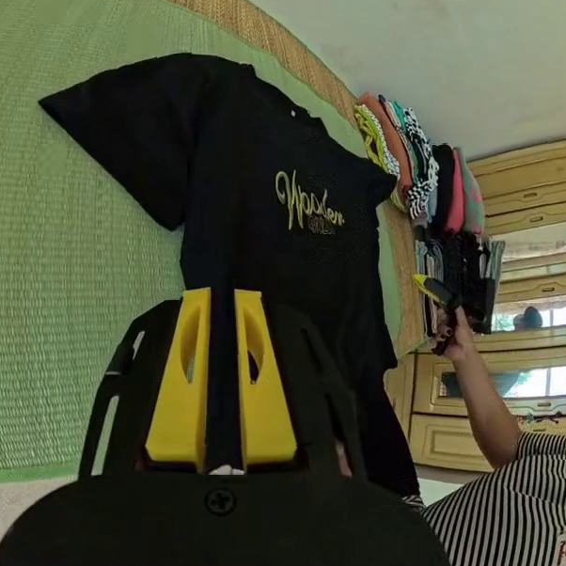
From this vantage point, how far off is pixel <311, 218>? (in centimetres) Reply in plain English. The camera is separated from pixel <311, 218> by 44.9 centimetres.
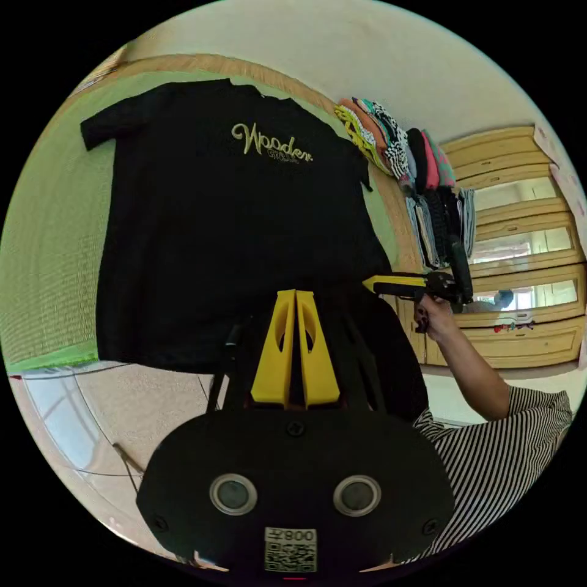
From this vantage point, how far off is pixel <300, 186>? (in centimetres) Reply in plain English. The camera is separated from pixel <300, 186> by 27.4 centimetres.
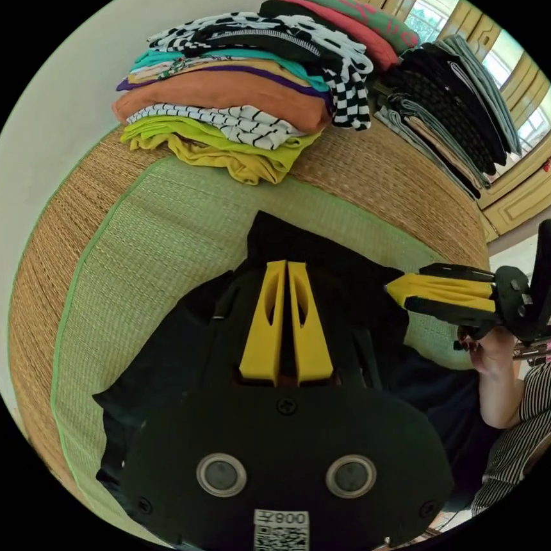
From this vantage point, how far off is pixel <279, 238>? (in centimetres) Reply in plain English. The camera is separated from pixel <279, 238> by 20.3 centimetres.
